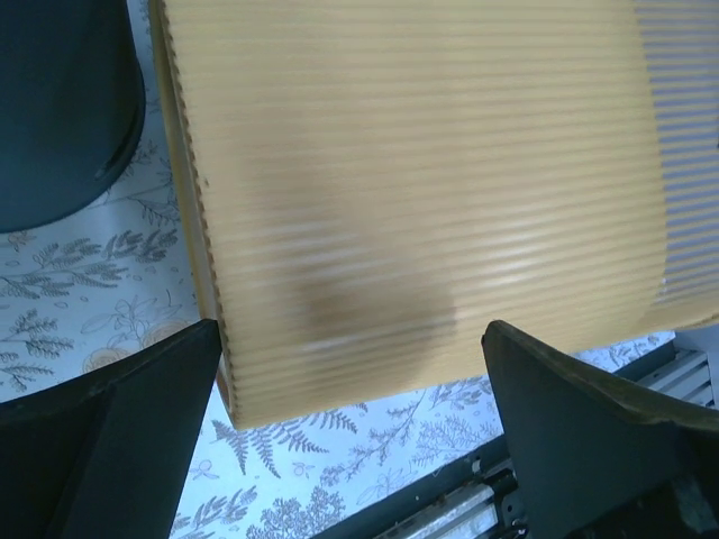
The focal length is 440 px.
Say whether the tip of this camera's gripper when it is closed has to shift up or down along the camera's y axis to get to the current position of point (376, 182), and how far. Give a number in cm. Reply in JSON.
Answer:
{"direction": "up", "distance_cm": 5.2}

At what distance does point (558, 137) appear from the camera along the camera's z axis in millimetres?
180

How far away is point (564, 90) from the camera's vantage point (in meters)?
0.181

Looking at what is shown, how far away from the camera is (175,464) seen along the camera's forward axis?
114 mm

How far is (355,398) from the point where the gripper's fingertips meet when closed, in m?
0.026

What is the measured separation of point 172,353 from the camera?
4.44 inches

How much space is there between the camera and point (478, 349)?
0.171m

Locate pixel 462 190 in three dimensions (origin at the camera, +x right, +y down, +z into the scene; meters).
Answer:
(0.038, -0.033, 0.167)

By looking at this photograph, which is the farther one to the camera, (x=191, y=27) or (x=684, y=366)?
(x=684, y=366)

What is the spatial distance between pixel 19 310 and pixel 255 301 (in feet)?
0.736

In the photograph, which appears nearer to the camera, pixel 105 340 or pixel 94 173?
pixel 94 173

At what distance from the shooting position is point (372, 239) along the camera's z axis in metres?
0.156

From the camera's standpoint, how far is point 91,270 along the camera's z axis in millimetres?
291

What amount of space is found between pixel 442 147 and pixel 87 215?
0.249 m

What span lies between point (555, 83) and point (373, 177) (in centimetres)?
9.2

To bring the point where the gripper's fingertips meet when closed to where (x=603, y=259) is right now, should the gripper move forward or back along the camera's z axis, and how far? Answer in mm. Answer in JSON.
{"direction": "forward", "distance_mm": 37}

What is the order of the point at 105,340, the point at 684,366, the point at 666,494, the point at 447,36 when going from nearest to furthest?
the point at 666,494
the point at 447,36
the point at 105,340
the point at 684,366

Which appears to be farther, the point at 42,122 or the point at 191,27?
the point at 42,122

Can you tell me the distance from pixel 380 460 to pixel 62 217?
0.309 meters

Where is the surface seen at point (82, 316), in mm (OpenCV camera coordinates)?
(-186, 27, 288)

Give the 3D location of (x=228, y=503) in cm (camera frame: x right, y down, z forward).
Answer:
(-10.0, 17.1, 32.5)

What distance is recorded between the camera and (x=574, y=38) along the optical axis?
18.3cm

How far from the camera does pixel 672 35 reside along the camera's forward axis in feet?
0.661

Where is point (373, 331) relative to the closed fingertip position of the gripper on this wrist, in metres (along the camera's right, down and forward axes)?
(0.008, 0.001, 0.007)

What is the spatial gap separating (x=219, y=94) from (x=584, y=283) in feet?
0.522

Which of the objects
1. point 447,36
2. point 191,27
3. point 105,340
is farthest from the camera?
point 105,340

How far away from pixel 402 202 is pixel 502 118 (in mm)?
56
